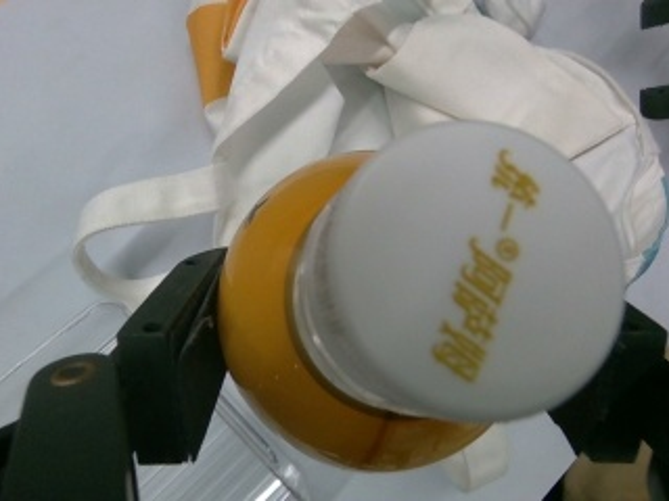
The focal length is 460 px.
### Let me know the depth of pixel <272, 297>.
Pixel <272, 297> sits about 73 millimeters away.

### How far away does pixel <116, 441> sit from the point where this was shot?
Around 54 millimeters.

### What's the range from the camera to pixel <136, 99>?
Pixel <136, 99> sits about 309 millimeters away.

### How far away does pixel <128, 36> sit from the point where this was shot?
That's 315 millimeters.

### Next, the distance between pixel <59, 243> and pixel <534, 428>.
The distance is about 347 millimeters.

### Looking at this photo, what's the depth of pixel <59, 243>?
287 millimeters, roughly.

